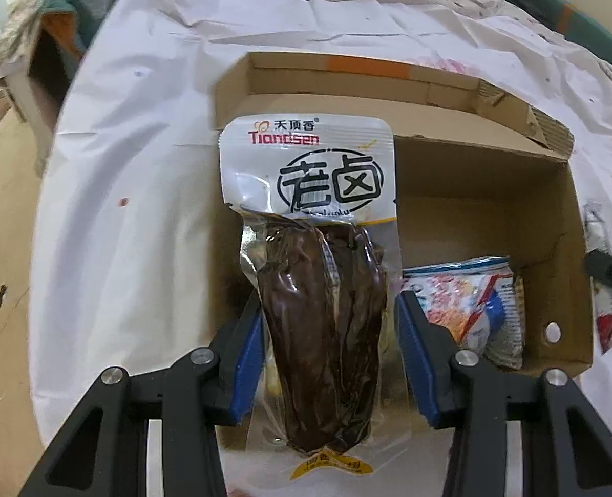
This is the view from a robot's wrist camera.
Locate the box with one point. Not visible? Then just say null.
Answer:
(485, 175)
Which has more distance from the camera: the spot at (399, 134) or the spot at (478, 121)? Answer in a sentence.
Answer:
I think the spot at (478, 121).
